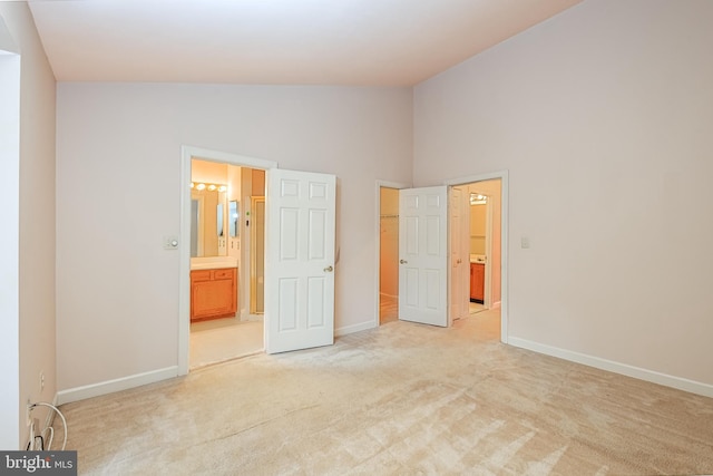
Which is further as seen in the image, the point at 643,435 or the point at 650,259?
the point at 650,259

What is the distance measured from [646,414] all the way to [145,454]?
3.23 metres

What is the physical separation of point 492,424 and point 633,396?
1324 mm

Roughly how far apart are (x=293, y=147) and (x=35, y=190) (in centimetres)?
226

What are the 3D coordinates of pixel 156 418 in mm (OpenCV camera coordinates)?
(-1332, 1202, 2258)

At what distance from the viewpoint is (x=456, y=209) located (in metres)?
4.77

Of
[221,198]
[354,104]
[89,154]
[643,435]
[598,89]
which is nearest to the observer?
[643,435]

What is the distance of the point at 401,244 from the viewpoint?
497 cm

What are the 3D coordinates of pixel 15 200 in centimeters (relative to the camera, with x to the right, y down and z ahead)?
(-157, -17, 156)

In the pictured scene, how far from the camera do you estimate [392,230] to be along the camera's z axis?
6.91m

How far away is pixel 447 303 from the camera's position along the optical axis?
451 cm

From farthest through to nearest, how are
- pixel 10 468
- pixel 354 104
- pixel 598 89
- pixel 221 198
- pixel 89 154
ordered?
pixel 221 198 → pixel 354 104 → pixel 598 89 → pixel 89 154 → pixel 10 468

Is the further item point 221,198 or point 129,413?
point 221,198

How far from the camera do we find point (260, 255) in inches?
200

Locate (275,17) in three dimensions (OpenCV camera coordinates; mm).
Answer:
(-503, -1375, 2113)

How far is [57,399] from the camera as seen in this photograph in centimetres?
243

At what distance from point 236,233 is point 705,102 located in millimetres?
5334

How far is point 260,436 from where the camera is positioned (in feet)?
6.79

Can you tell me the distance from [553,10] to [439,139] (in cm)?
178

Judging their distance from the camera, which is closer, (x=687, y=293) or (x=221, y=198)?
(x=687, y=293)

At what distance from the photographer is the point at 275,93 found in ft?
11.6

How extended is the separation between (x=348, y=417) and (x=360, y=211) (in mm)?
2592

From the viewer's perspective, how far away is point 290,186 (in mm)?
3549
